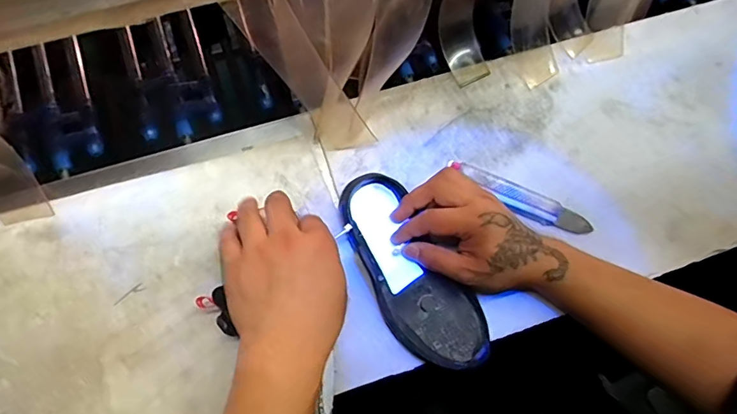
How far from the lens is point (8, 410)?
45.4 centimetres

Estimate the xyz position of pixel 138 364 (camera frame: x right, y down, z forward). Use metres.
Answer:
(-0.221, 0.151, 0.471)

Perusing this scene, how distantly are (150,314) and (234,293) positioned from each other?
0.161m

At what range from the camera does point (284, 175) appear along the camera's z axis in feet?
1.733

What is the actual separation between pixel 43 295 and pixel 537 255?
48.1 centimetres

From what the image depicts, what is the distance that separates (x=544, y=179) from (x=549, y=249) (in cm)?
11.8

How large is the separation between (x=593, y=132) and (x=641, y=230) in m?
0.124

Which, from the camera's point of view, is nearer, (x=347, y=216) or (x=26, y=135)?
(x=347, y=216)

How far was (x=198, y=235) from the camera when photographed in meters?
0.506

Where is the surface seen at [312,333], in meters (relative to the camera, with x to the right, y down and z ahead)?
(-0.040, 0.090, 0.350)

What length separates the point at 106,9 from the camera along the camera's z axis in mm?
345

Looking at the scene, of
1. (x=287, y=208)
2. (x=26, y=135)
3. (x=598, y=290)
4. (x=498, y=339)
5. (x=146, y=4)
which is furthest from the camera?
(x=26, y=135)

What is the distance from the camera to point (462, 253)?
0.476m

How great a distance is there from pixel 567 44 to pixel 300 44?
361 millimetres

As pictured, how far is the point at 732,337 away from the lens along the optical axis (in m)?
0.427

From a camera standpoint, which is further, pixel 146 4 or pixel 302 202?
pixel 302 202

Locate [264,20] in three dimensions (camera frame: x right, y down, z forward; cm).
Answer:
(-8.2, -14.7, 38.6)

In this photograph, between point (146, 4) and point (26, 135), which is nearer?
point (146, 4)

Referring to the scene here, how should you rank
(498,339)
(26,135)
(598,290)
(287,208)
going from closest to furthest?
(287,208), (598,290), (498,339), (26,135)

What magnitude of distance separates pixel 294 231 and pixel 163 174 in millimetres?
214

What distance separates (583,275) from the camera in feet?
1.502

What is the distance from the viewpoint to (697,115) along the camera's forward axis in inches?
22.20

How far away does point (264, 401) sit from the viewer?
326 millimetres
